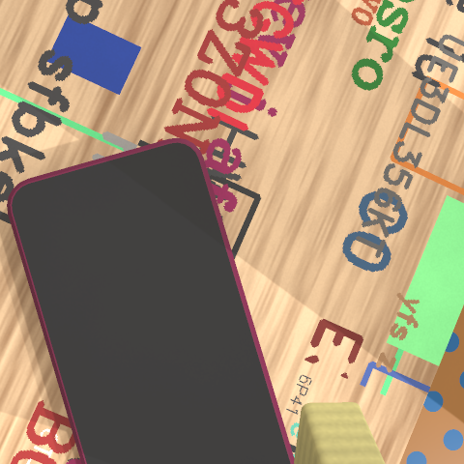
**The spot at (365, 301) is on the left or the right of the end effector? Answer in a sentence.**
I'd say right.

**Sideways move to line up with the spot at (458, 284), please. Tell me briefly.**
Probably 11.3 centimetres right.

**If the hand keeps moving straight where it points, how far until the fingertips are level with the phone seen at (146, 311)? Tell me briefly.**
7.3 centimetres along the approach axis.

